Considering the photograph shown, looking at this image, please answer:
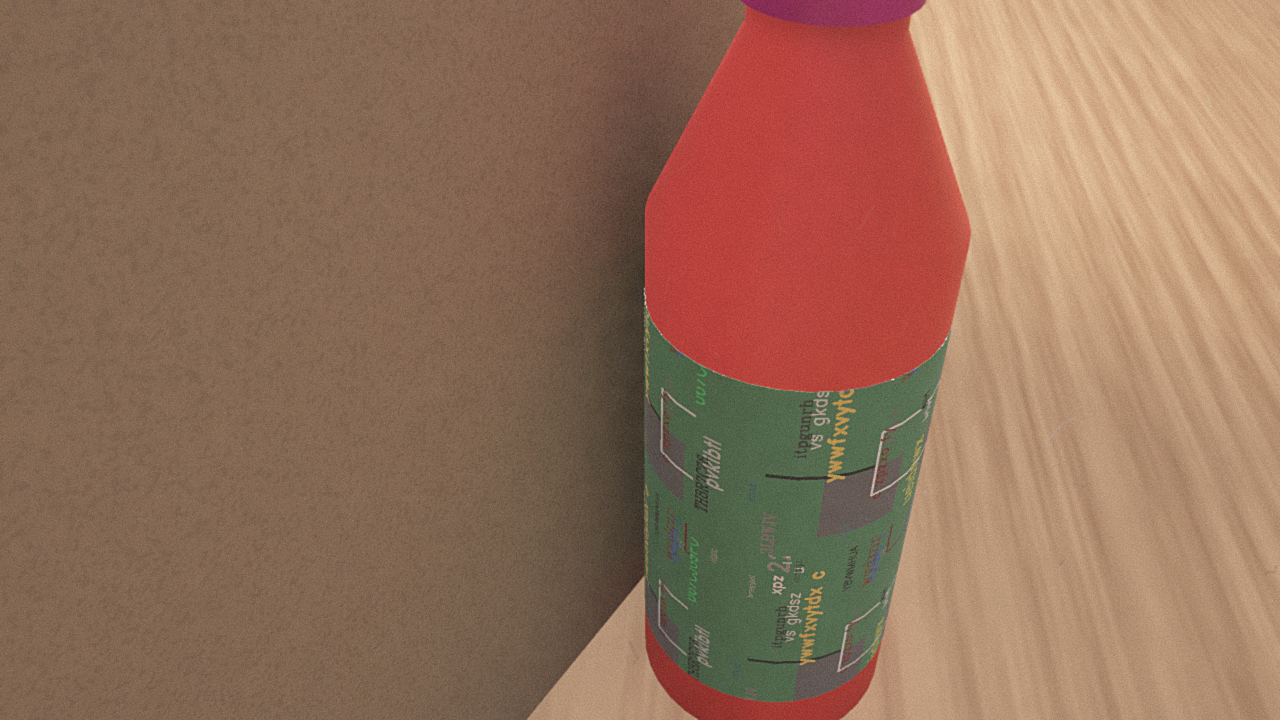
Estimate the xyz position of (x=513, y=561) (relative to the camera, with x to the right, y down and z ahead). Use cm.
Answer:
(-2.6, 4.1, 22.0)

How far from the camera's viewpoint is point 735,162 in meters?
0.172

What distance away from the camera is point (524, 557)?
0.223 metres

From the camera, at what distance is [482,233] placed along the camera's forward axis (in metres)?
0.172

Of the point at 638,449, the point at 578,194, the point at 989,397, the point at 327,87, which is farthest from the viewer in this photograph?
the point at 989,397

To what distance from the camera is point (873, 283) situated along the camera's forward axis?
0.172m

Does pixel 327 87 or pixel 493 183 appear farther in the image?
pixel 493 183

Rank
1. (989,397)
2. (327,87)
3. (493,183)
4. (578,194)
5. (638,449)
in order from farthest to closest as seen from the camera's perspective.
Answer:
(989,397)
(638,449)
(578,194)
(493,183)
(327,87)

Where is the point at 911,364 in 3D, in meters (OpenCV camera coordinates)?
(0.047, 0.001, 0.186)

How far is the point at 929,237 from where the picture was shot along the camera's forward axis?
0.175 meters

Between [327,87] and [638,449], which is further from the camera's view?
[638,449]

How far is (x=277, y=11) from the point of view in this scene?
0.407 feet

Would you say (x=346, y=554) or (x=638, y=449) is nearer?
(x=346, y=554)

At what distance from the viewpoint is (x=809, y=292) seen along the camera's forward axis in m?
0.171

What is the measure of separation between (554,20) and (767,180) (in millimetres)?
42

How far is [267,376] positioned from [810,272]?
8.3cm

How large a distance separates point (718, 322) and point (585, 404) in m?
0.052

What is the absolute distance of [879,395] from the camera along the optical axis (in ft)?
0.611

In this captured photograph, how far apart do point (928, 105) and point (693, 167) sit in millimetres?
39

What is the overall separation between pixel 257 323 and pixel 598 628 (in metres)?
0.157

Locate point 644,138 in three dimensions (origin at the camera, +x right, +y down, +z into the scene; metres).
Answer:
(0.001, -0.042, 0.207)

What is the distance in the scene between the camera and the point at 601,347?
221 mm

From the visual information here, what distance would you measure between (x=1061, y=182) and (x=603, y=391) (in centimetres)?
29.8
